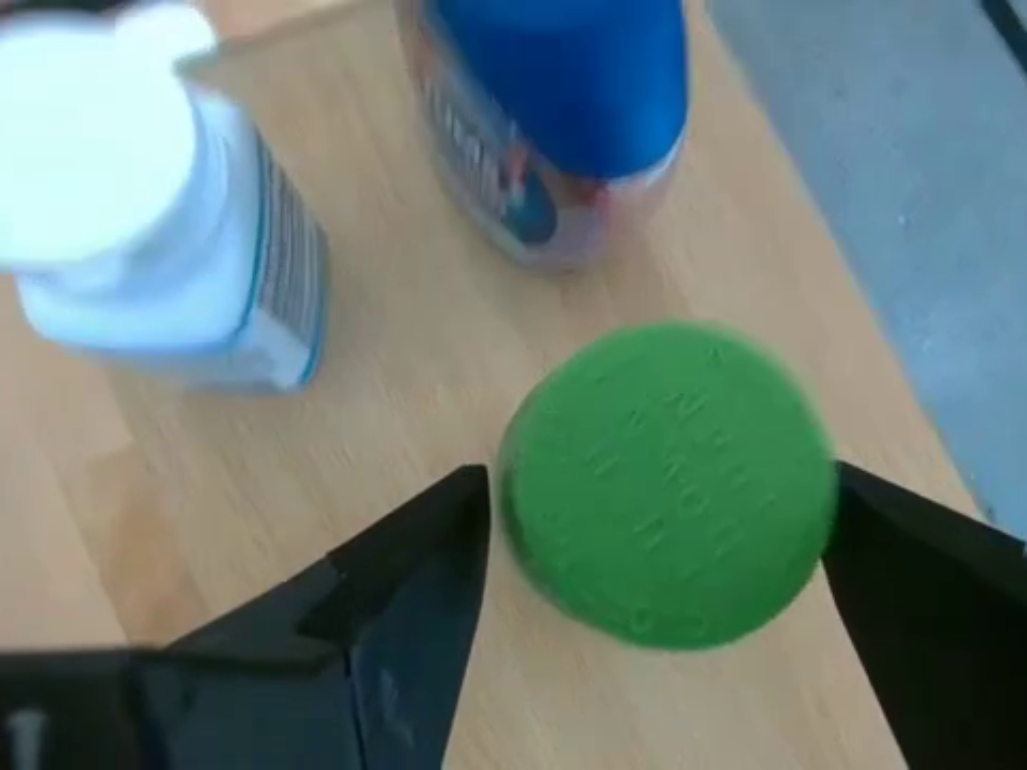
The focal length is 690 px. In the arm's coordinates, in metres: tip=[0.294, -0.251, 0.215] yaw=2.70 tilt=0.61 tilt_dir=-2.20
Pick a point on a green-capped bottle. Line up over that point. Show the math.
Green-capped bottle: pixel (664, 514)
Spot straight below the gripper: (658, 498)
Offset right in the picture ≈ -0.004 m
Offset up in the picture ≈ -0.003 m
Picture right, in the arm's axes = (cos(yaw), sin(yaw)) = (cos(2.70), sin(2.70)) = (-0.904, 0.427)
Picture up, in the arm's axes = (-sin(yaw), cos(yaw)) = (-0.427, -0.904)
Move = offset right × picture right + offset up × picture up = -0.004 × (-0.904, 0.427) + (-0.003) × (-0.427, -0.904) = (0.005, 0.001) m
Goal = tip + move = (0.294, -0.251) + (0.005, 0.001) = (0.299, -0.250) m
Length of the move = √(0.005² + 0.001²) = 0.005 m
Lined up before moving (within 0.02 m)? 0.005 < 0.02, so yes
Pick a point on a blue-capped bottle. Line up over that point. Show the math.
Blue-capped bottle: pixel (542, 118)
Spot straight below the gripper: (658, 498)
Offset right in the picture ≈ -0.019 m
Offset up in the picture ≈ 0.066 m
Picture right, in the arm's axes = (cos(yaw), sin(yaw)) = (cos(2.70), sin(2.70)) = (-0.904, 0.427)
Picture up, in the arm's axes = (-sin(yaw), cos(yaw)) = (-0.427, -0.904)
Move = offset right × picture right + offset up × picture up = -0.019 × (-0.904, 0.427) + 0.066 × (-0.427, -0.904) = (-0.011, -0.068) m
Goal = tip + move = (0.294, -0.251) + (-0.011, -0.068) = (0.283, -0.319) m
Length of the move = √((-0.011)² + (-0.068)²) = 0.069 m
Lined up before moving (within 0.02 m)? 0.069 ≥ 0.02, so no
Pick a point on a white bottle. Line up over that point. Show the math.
White bottle: pixel (146, 193)
Spot straight below the gripper: (658, 498)
Offset right in the picture ≈ -0.077 m
Offset up in the picture ≈ 0.042 m
Picture right, in the arm's axes = (cos(yaw), sin(yaw)) = (cos(2.70), sin(2.70)) = (-0.904, 0.427)
Picture up, in the arm's axes = (-sin(yaw), cos(yaw)) = (-0.427, -0.904)
Move = offset right × picture right + offset up × picture up = -0.077 × (-0.904, 0.427) + 0.042 × (-0.427, -0.904) = (0.052, -0.071) m
Goal = tip + move = (0.294, -0.251) + (0.052, -0.071) = (0.346, -0.322) m
Length of the move = √(0.052² + (-0.071)²) = 0.088 m
Lined up before moving (within 0.02 m)? 0.088 ≥ 0.02, so no
